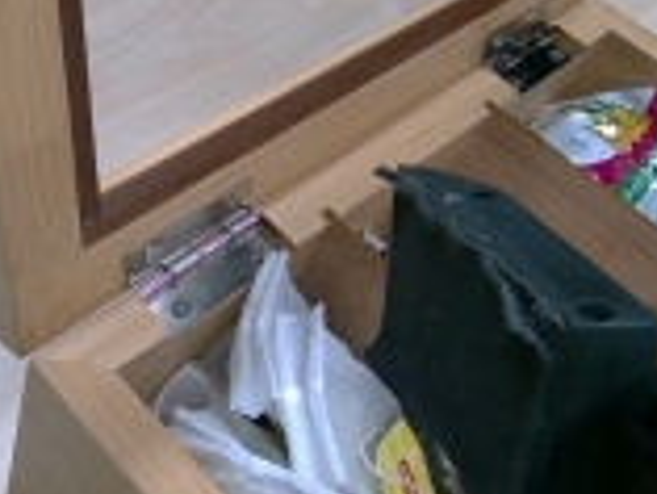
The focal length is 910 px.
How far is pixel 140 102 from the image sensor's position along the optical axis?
0.182m

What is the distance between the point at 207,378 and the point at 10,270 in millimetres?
53

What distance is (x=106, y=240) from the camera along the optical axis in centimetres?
17.6

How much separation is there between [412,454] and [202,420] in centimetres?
4.7

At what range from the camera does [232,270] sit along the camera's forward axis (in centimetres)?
20.1

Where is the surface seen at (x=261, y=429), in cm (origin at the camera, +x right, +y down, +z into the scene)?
(-1.4, 3.5, 18.1)

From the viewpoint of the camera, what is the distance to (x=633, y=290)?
0.254 meters

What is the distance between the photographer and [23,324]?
0.548ft

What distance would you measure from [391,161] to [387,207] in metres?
0.012

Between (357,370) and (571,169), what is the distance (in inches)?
3.52

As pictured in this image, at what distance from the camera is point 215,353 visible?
199 mm

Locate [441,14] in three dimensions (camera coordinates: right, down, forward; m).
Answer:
(0.029, -0.063, 0.255)

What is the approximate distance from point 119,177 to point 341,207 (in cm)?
6.0

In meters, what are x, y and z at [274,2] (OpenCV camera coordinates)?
(-0.012, -0.054, 0.202)

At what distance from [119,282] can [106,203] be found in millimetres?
18

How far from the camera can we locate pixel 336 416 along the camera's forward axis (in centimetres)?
19.2

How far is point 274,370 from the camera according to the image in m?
0.187

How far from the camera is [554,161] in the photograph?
259mm
